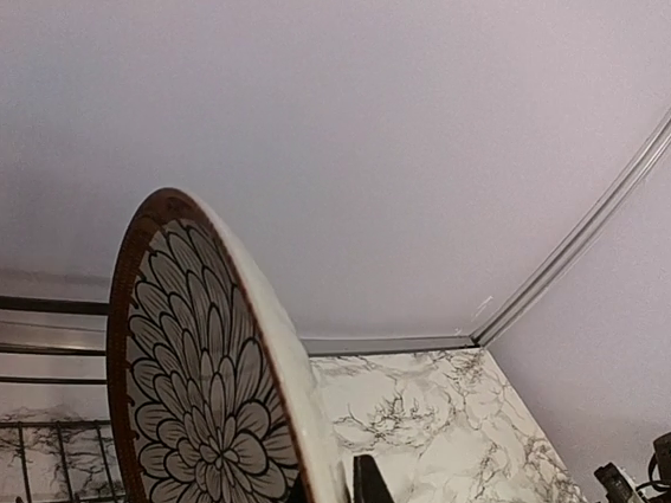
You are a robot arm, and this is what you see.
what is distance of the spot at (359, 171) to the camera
around 33 centimetres

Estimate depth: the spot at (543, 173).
around 46 centimetres

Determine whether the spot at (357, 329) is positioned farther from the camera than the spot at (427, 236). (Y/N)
Y

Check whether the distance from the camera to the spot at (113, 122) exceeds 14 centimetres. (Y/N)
Y

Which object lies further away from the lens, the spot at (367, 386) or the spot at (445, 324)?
the spot at (445, 324)

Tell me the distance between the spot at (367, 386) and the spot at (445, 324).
around 25 centimetres

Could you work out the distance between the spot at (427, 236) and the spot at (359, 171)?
around 15 centimetres

